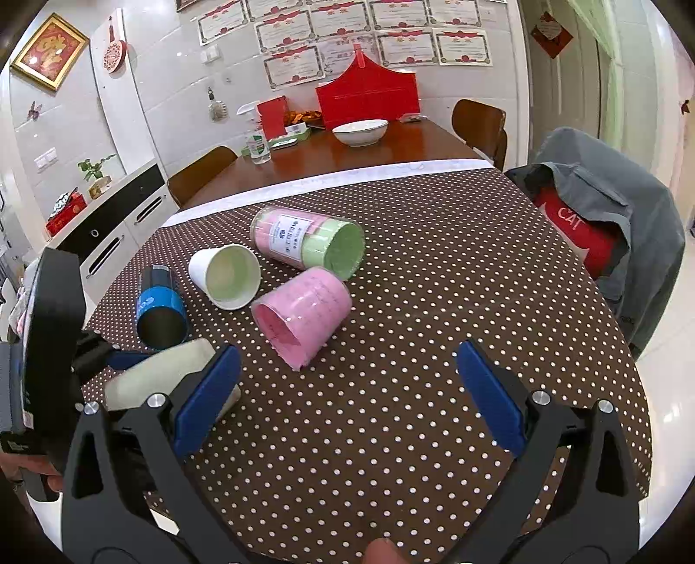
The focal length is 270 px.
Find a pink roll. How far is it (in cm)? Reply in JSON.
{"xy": [298, 316], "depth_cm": 20.0}
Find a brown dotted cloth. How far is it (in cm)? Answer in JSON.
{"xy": [358, 447], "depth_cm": 16.0}
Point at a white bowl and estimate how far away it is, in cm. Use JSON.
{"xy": [355, 134], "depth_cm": 68.1}
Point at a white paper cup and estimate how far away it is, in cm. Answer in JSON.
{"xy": [228, 273], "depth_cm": 30.2}
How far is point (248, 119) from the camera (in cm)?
74.4
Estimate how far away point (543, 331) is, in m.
0.192
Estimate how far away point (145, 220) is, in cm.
118.0
